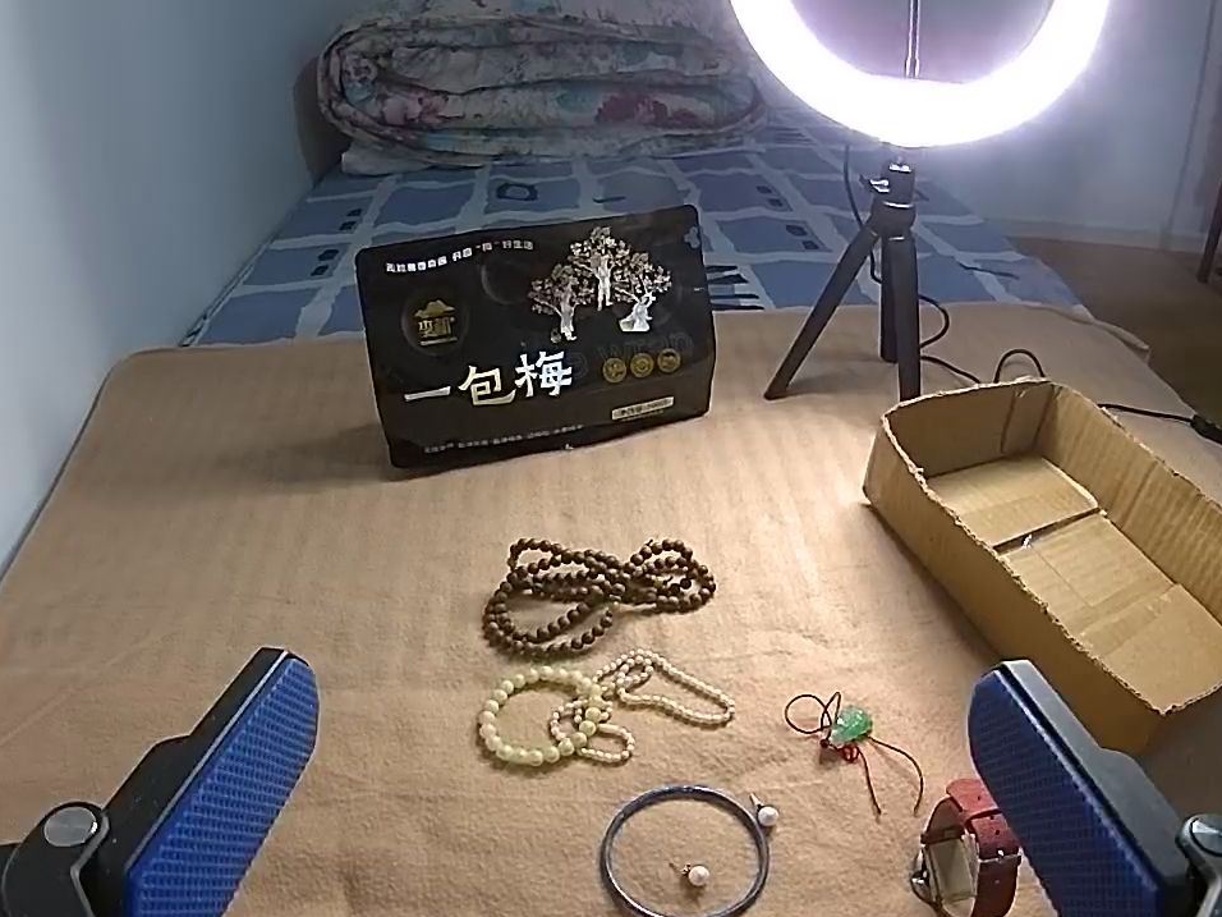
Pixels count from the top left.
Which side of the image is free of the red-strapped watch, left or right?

left

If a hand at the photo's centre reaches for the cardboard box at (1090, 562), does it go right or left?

right

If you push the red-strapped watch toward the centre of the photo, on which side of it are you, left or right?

right

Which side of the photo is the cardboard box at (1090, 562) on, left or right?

right

